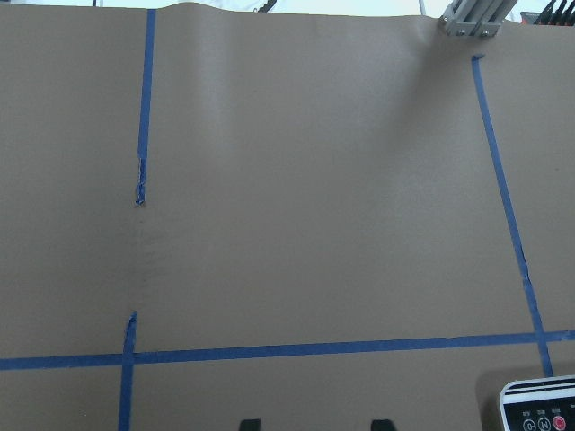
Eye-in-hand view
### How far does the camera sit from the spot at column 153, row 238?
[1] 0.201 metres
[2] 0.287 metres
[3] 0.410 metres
[3]

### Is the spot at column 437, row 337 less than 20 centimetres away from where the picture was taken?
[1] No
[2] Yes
[1]

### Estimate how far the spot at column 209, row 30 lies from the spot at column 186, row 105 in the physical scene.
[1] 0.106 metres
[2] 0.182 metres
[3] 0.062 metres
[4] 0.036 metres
[1]

